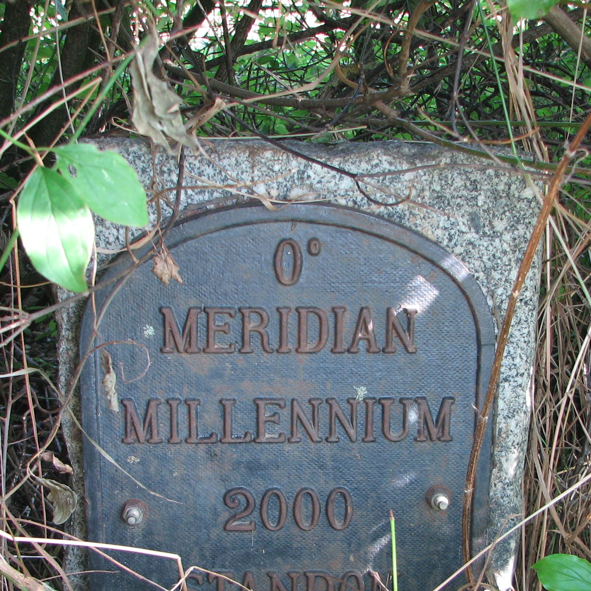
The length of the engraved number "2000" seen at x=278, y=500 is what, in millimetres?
about 70 millimetres

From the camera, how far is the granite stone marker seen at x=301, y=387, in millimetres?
about 549 millimetres

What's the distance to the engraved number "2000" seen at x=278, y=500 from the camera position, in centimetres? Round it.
about 56 centimetres

